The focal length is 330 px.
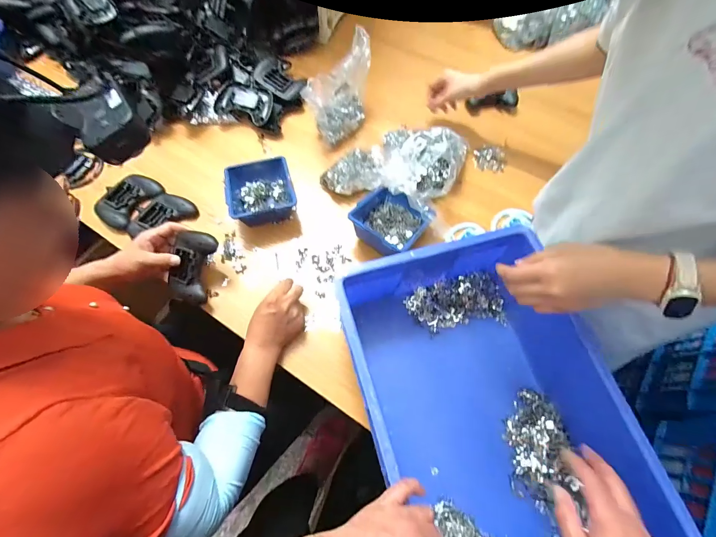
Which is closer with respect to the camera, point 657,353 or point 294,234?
point 294,234

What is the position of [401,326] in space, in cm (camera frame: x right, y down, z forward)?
(7.6, 10.1, 58.2)

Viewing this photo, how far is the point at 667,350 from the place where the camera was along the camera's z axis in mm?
752

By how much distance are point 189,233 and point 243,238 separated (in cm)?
10.6

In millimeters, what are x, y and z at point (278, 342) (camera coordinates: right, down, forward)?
(-127, 118, 530)

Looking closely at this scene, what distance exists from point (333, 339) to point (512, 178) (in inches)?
20.72

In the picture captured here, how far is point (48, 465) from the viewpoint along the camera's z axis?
256 mm

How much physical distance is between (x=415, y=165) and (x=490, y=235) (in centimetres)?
25.2

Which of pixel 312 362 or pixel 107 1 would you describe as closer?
pixel 312 362

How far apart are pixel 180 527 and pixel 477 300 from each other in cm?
51.3

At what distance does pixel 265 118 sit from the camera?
2.477 feet

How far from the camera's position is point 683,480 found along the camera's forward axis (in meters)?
0.51

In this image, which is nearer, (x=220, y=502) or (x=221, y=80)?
(x=220, y=502)

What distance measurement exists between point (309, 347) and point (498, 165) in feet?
1.84

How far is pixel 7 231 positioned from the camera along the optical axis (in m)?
0.27

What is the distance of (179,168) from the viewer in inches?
28.48

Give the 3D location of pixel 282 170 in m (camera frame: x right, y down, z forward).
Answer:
(-0.157, -0.204, 0.695)

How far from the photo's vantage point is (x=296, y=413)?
2.394 feet

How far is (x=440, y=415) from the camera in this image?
1.787ft

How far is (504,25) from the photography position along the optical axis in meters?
0.91

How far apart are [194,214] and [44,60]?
72.7cm

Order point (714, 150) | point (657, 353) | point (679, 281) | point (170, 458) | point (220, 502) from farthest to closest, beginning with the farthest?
point (657, 353) → point (220, 502) → point (170, 458) → point (679, 281) → point (714, 150)

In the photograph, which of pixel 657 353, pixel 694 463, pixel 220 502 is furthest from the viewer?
pixel 657 353
